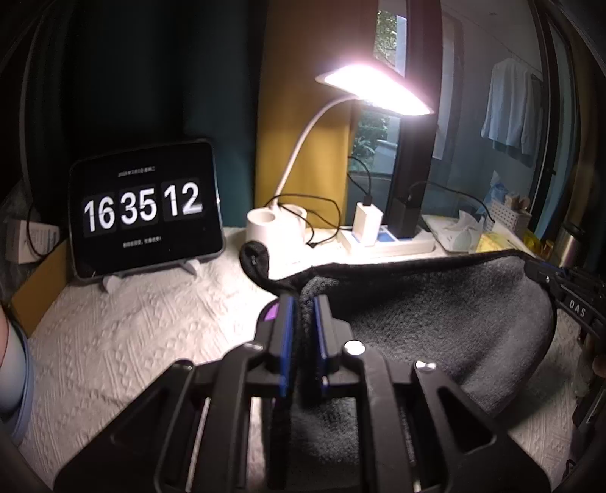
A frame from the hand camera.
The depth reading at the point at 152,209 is twenty-eight centimetres.
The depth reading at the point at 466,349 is eleven centimetres.
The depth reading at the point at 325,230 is forty-two centimetres.
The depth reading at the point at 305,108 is twenty-eight centimetres.
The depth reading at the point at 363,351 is seven centimetres.
